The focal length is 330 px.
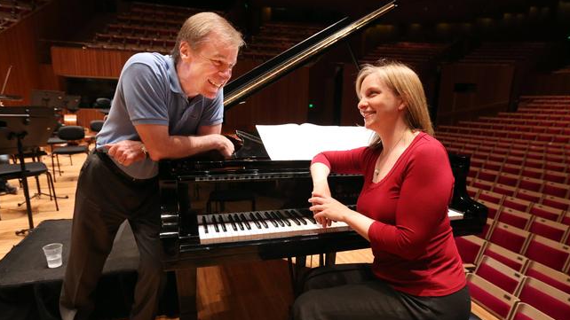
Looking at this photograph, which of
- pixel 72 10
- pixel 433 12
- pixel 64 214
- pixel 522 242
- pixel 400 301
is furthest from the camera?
pixel 433 12

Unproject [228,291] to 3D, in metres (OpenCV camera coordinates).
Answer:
(-0.43, 1.00, 2.49)

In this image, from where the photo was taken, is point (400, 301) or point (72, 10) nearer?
point (400, 301)

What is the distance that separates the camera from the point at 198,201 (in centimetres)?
148

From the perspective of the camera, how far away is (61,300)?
172 cm

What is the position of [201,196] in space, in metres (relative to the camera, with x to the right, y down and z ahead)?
(-0.37, 0.16, 1.48)

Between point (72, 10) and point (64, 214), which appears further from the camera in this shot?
point (72, 10)

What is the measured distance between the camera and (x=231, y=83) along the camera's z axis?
2.34 m

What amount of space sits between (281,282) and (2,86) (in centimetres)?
919

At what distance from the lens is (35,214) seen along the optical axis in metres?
3.76

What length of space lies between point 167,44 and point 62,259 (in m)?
8.81

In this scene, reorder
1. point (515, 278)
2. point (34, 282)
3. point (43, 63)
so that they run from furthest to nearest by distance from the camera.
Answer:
point (43, 63) > point (515, 278) > point (34, 282)

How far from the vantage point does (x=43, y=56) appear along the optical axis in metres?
9.00

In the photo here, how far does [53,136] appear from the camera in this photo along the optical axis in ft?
19.6

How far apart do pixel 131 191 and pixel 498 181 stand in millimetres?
5205

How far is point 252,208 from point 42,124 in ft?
7.98

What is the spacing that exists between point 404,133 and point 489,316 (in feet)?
5.84

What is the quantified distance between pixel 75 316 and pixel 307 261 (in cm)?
185

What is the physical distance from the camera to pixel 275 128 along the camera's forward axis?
6.93 feet

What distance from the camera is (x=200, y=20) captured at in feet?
4.27

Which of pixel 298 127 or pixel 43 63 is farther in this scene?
pixel 43 63

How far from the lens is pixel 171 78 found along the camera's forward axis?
4.67 ft

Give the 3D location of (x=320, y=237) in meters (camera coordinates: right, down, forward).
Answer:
(0.16, 0.35, 1.49)
